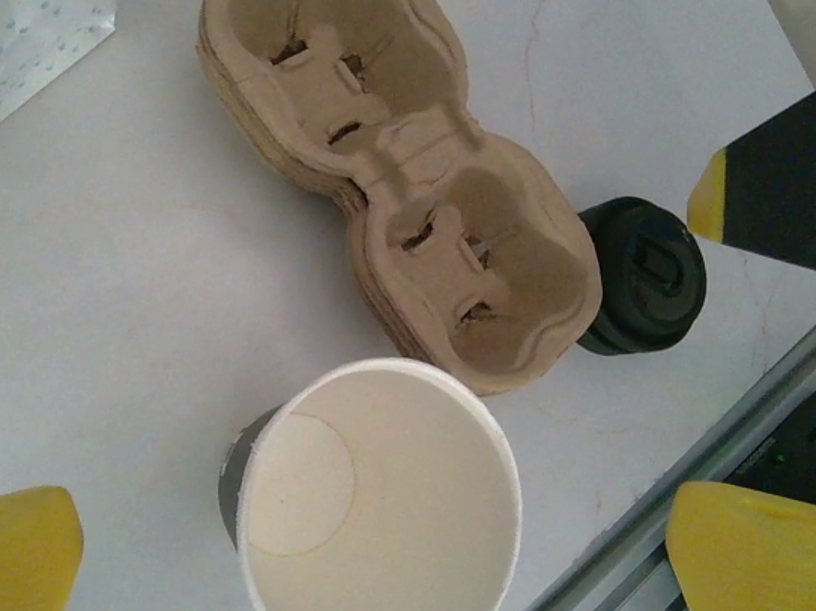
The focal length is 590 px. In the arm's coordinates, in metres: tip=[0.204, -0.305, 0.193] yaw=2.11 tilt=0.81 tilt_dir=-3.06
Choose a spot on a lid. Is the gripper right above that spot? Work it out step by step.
Lid: pixel (645, 276)
Where the gripper would land: (200, 478)
Gap right in the image: about 0.221 m
Gap up in the image: about 0.099 m
Image right, in the arm's axes = (cos(yaw), sin(yaw)) = (cos(2.11), sin(2.11)) = (-0.513, 0.858)
Image up, in the arm's axes = (-sin(yaw), cos(yaw)) = (-0.858, -0.513)
Move = gap right * image right + gap up * image up = 0.221 * (-0.513, 0.858) + 0.099 * (-0.858, -0.513) = (-0.198, 0.139) m
New position = tip + move = (0.204, -0.305) + (-0.198, 0.139) = (0.006, -0.166) m
Length of the move = sqrt((-0.198)^2 + 0.139^2) = 0.242 m
Lined up (within 0.02 m)? 0.242 >= 0.02, so no
